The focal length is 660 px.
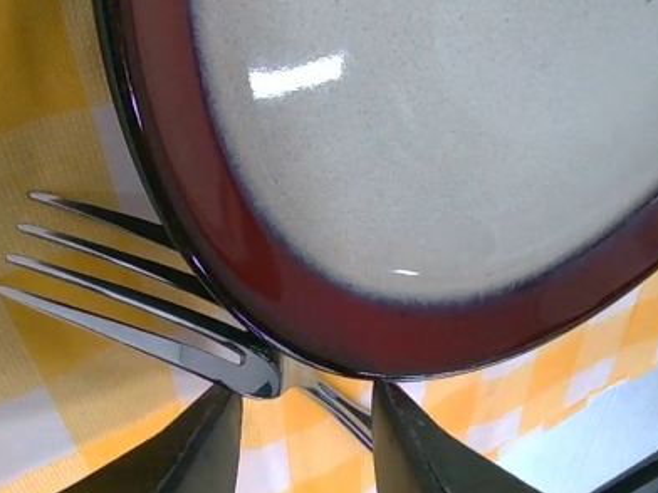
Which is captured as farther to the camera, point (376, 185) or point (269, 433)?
point (269, 433)

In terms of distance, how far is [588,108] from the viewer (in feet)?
0.532

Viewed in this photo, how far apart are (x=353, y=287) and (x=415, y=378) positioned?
0.029m

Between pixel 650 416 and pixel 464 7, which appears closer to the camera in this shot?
pixel 464 7

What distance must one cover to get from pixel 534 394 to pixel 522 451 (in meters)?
0.049

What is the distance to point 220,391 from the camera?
0.432 ft

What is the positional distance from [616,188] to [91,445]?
0.154 metres

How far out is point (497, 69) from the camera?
5.51 inches

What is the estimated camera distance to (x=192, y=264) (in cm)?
10.9

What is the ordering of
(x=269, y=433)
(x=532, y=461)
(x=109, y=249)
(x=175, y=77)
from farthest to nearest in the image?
(x=532, y=461), (x=269, y=433), (x=109, y=249), (x=175, y=77)

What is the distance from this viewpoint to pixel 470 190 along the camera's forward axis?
15.6 cm

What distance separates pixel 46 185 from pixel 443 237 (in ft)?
0.298

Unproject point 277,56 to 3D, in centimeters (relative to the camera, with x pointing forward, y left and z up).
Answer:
(11.2, 0.9, 3.1)

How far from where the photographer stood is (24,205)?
11.0 cm

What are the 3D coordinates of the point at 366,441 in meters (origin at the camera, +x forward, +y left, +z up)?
(0.200, -0.012, -0.060)

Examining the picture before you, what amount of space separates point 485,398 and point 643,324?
8.3 cm

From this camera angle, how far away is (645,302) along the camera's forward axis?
258 mm

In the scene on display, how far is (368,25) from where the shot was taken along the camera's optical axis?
119 mm

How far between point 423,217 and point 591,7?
0.181 ft

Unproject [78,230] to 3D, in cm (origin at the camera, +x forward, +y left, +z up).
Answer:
(11.8, 4.5, 0.3)

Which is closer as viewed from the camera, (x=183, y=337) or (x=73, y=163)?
(x=73, y=163)

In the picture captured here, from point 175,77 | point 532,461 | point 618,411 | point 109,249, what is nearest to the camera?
point 175,77

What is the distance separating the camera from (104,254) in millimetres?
121
